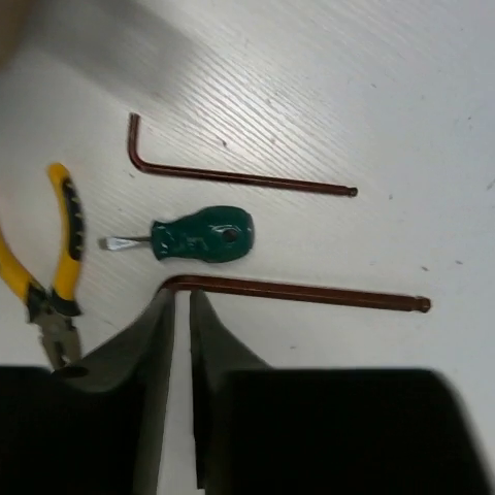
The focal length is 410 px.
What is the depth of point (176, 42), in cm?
24.3
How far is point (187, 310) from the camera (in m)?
0.267
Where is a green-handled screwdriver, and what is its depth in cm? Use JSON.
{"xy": [203, 235], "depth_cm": 23.3}
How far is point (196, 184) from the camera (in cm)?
25.5
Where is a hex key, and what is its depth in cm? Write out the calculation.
Location: (302, 293)
Opposite edges: (165, 281), (430, 304)
Apparent span = √((430 - 165)² + (304 - 281)²) = 266 px
True span ≈ 17.1 cm
Distance from the camera = focal length · true span / apparent span = 410 · 17.1 / 266 = 26.4 cm
